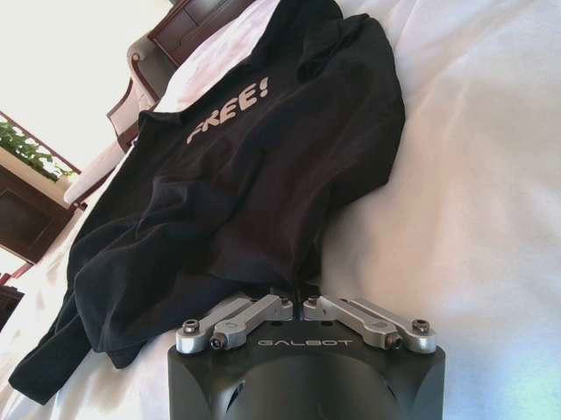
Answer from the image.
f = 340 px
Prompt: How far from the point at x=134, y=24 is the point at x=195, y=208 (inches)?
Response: 145.5 inches.

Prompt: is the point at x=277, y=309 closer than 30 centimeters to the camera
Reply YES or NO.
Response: YES.

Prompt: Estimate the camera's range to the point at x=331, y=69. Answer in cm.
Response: 36.4 centimeters.

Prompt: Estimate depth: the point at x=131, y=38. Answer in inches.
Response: 132.0 inches.

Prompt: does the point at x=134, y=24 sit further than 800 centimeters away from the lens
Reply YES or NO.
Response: NO.

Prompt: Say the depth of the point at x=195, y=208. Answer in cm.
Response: 31.7 centimeters.

